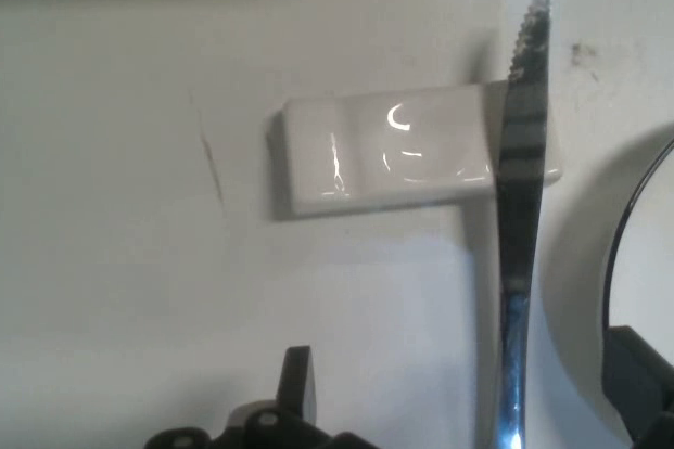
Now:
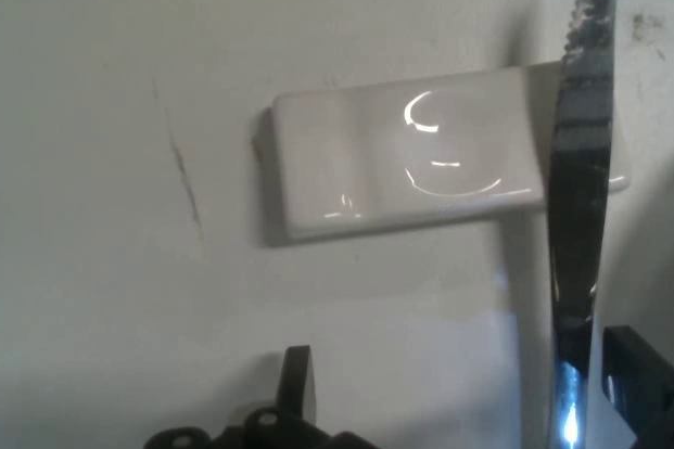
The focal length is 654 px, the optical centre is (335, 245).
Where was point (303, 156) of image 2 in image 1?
[306, 148]
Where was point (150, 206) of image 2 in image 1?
[183, 186]
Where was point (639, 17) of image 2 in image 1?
[577, 47]
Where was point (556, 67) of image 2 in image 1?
[504, 84]
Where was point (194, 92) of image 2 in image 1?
[221, 97]
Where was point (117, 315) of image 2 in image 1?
[155, 271]
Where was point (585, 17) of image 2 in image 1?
[525, 46]
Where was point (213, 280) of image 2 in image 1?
[232, 246]
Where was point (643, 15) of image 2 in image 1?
[580, 45]
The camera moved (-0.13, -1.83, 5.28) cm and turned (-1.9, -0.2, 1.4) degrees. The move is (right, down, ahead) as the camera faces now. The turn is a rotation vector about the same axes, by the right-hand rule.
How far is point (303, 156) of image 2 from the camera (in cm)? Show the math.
In image 1: (306, 148)
Lens distortion: small
Corrected for the turn = (306, 148) rotated by (1.9, 0.2, -1.4) degrees = (305, 126)
Shift in y = 126 − 156 = -30 px
Pixels from centre = 126 − 245 = -119 px
Depth = (focal length × move down − pixels from centre × move ahead) ÷ shift = (654 × (-1.83) − (-119) × 5.28) ÷ (-30) = (-1196.82 − (-628.32)) ÷ (-30) = -568.5 ÷ (-30) = 18.9 cm
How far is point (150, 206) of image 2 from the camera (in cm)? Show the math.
In image 1: (183, 186)
Lens distortion: small
Corrected for the turn = (183, 186) rotated by (1.9, 0.2, -1.4) degrees = (183, 168)
Shift in y = 168 − 206 = -38 px
Pixels from centre = 168 − 245 = -77 px
Depth = (focal length × move down − pixels from centre × move ahead) ÷ shift = (654 × (-1.83) − (-77) × 5.28) ÷ (-38) = (-1196.82 − (-406.56)) ÷ (-38) = -790.26 ÷ (-38) = 20.8 cm
